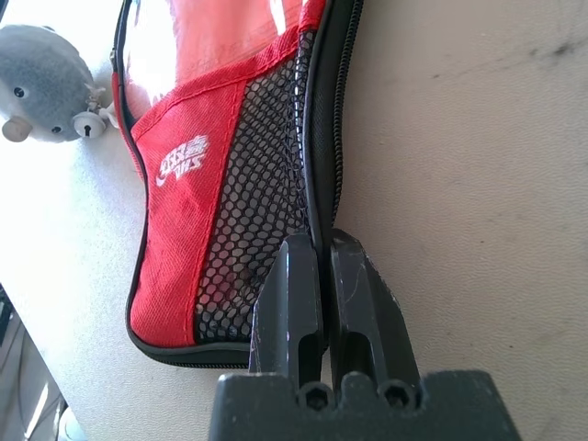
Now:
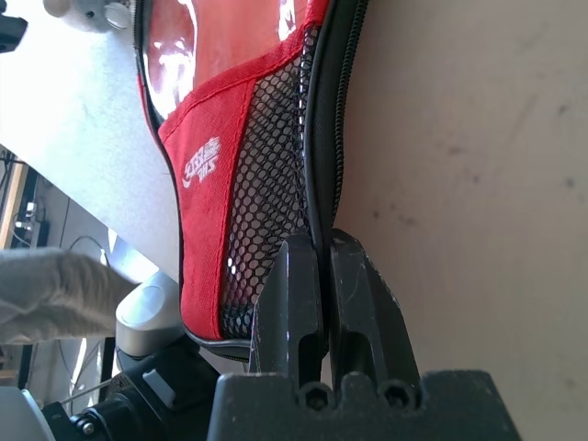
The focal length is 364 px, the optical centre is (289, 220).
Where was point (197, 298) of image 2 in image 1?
moved
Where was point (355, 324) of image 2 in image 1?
on the gripper
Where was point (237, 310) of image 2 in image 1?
moved
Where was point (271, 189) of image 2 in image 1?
moved
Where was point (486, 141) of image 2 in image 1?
out of view
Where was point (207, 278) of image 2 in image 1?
moved
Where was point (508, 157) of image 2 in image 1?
out of view
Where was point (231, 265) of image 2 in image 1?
moved
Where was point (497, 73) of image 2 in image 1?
[503, 383]
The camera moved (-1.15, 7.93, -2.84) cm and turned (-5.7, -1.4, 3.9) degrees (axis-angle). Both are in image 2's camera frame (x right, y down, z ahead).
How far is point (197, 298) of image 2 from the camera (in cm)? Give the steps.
In image 1: it moved, so can't triangulate
Estimated depth: about 15.5 cm
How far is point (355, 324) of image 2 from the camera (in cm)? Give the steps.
In image 1: it moves with the camera, so can't triangulate
Estimated depth: about 8.2 cm
